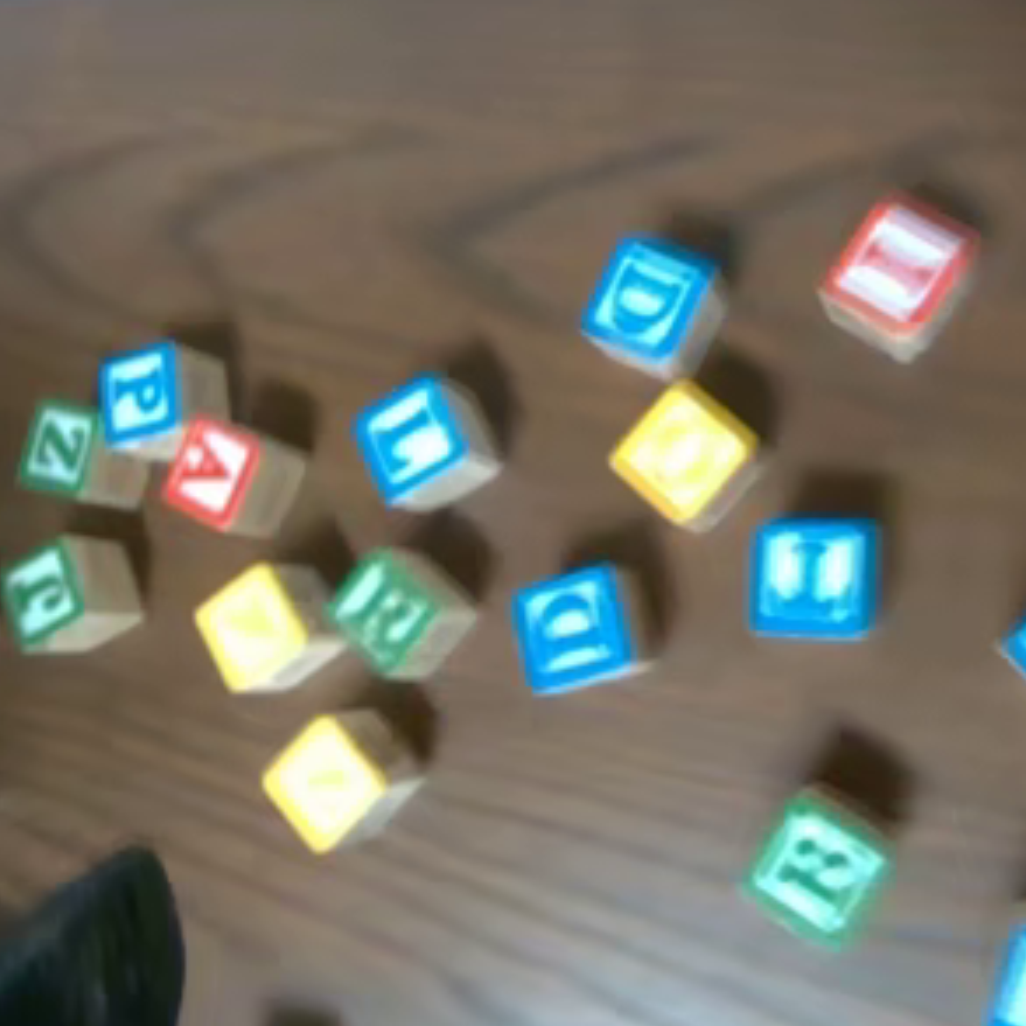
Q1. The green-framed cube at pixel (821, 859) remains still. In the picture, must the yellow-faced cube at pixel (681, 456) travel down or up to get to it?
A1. down

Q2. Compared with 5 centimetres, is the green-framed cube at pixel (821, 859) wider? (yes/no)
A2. no

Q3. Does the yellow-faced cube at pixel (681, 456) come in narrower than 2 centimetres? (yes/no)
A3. no

